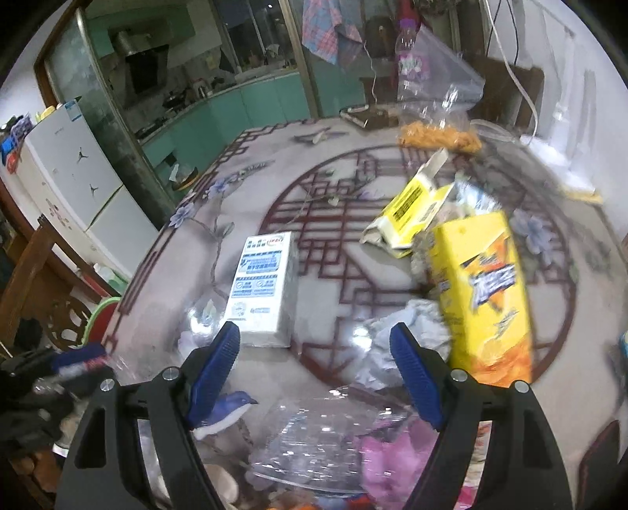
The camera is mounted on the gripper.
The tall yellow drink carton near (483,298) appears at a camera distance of 126mm.
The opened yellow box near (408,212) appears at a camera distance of 243mm.
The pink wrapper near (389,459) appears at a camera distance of 86mm.
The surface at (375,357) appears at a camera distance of 155mm.
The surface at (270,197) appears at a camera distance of 369mm.
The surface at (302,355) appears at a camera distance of 205mm.
